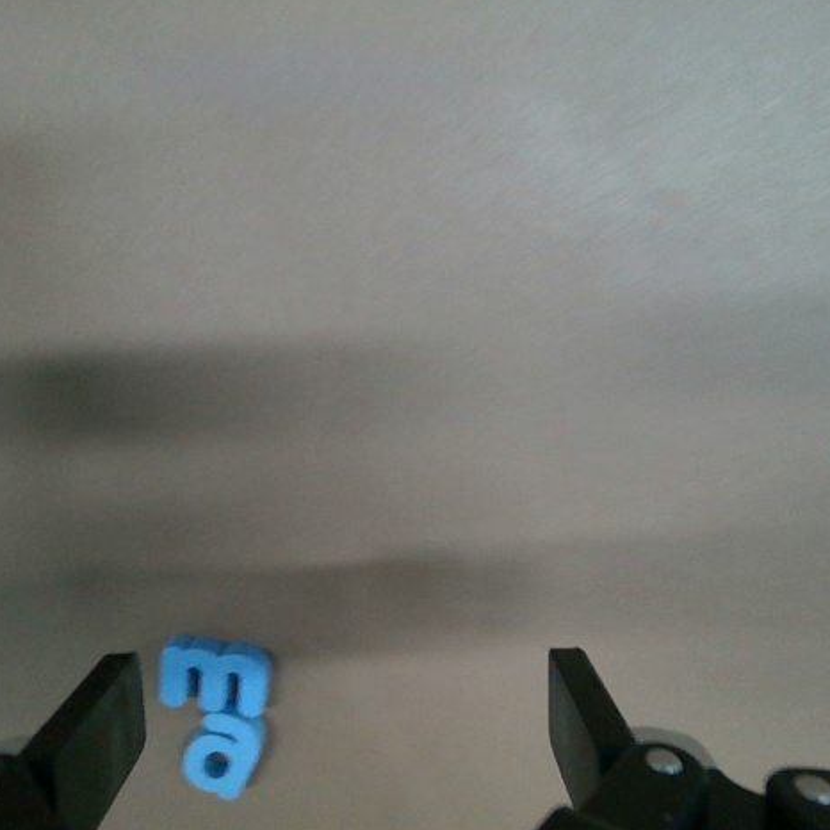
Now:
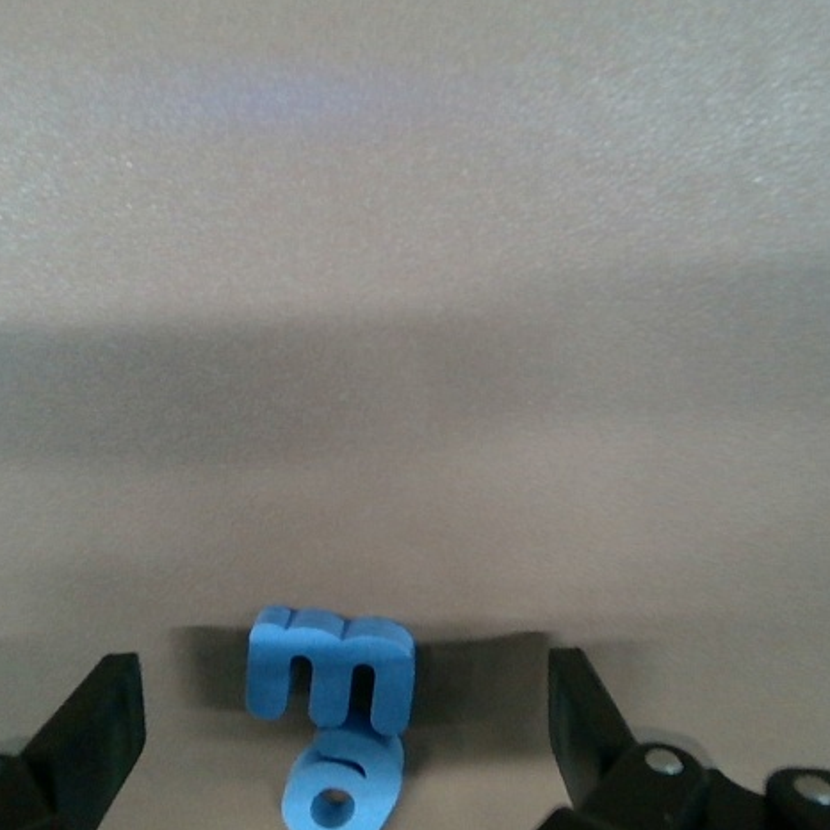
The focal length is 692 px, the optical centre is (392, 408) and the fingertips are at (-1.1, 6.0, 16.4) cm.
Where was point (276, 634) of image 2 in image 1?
[178, 653]
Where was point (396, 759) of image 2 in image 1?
[256, 731]
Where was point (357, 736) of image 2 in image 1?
[230, 718]
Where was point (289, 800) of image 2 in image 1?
[189, 761]
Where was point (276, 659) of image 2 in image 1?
[178, 669]
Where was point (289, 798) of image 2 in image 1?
[189, 759]
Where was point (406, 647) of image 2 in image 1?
[262, 663]
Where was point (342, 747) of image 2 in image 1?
[221, 725]
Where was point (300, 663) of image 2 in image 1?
[193, 671]
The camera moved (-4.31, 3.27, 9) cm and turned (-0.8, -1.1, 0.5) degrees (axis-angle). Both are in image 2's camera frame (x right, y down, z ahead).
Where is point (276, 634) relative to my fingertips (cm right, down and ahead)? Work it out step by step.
Same point in image 1: (178, 653)
Lens distortion: small
Corrected for the turn = (178, 653) rotated by (0.8, 1.1, -0.5) degrees = (196, 643)
Parallax in x = 196 − 276 = -80 px
Pixels from centre = 196 − 392 = -196 px
Depth = (focal length × move right − pixels from centre × move ahead) ÷ parallax = (692 × (-4.31) − (-196) × 9) ÷ (-80) = (-2982.52 − (-1764)) ÷ (-80) = -1218.52 ÷ (-80) = 15.2 cm
Right of the camera = (x − centre x) × depth ÷ focal length = (276 − 392) × 15.2 ÷ 692 = -2.5 cm
Down from the camera = (y − centre y) × depth ÷ focal length = (634 − 408) × 15.2 ÷ 692 = 5.0 cm
From the fingertips = (right, down, depth) − fingertips = (-2.5, 5.0, 15.2) − (-1.1, 6.0, 16.4) = (-1.4, -1.0, -1.2) cm
Between the fingers? maybe
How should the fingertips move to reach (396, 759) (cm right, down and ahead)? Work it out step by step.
Same point in image 1: (256, 731)
Lens distortion: small
Corrected for the turn = (256, 731) rotated by (0.8, 1.1, -0.5) degrees = (273, 719)
Parallax in x = 273 − 396 = -123 px
Pixels from centre = 273 − 392 = -119 px
Depth = (focal length × move right − pixels from centre × move ahead) ÷ parallax = (692 × (-4.31) − (-119) × 9) ÷ (-123) = (-2982.52 − (-1071)) ÷ (-123) = -1911.52 ÷ (-123) = 15.5 cm
Right of the camera = (x − centre x) × depth ÷ focal length = (396 − 392) × 15.5 ÷ 692 = 0.1 cm
Down from the camera = (y − centre y) × depth ÷ focal length = (759 − 408) × 15.5 ÷ 692 = 7.9 cm
From the fingertips = (right, down, depth) − fingertips = (0.1, 7.9, 15.5) − (-1.1, 6.0, 16.4) = (1.2, 1.9, -0.9) cm
Between the fingers? no
